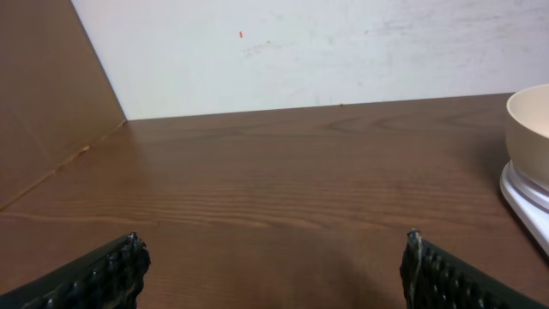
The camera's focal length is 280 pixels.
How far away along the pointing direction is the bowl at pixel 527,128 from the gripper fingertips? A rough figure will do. About 15 centimetres.
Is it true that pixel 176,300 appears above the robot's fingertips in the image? No.
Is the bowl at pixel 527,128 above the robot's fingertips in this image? Yes.
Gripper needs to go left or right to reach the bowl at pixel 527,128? right
